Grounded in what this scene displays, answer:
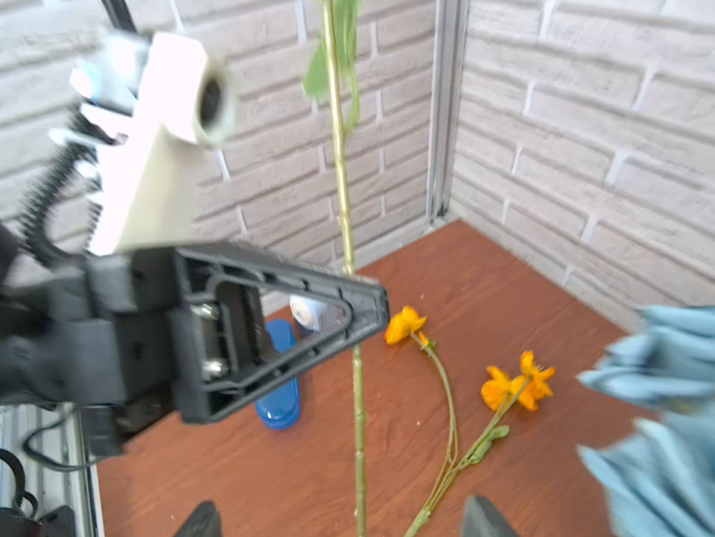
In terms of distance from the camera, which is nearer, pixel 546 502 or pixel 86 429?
pixel 86 429

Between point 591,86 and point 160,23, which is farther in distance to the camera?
point 591,86

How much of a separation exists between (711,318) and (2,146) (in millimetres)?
600

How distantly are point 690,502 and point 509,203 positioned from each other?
2.233 feet

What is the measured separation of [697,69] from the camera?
0.448 metres

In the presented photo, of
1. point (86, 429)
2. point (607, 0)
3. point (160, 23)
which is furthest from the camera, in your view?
point (607, 0)

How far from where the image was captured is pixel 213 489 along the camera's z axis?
0.467 meters

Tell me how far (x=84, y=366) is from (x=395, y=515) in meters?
0.400

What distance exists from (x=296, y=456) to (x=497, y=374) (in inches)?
10.88

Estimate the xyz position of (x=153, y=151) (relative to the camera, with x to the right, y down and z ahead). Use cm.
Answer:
(-7.9, -4.2, 15.6)

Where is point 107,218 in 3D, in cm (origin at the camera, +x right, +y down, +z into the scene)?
(-9.5, -1.8, 15.2)

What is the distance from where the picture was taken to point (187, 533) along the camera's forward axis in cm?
7.4

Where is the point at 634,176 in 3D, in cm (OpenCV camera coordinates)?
(35.4, -10.9, 53.9)

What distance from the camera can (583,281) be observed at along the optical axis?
65.6cm

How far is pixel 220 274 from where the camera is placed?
0.149 meters

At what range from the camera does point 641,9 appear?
1.547 ft

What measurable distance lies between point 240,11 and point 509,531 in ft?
1.875

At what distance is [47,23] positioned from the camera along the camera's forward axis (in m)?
0.410

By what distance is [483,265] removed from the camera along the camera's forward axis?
0.717 m

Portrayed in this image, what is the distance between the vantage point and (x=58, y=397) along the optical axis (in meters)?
0.158

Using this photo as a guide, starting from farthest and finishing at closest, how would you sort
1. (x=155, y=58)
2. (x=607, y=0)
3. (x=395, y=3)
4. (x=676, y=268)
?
1. (x=395, y=3)
2. (x=676, y=268)
3. (x=607, y=0)
4. (x=155, y=58)

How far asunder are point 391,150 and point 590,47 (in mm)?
324

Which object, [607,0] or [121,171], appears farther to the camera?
[607,0]
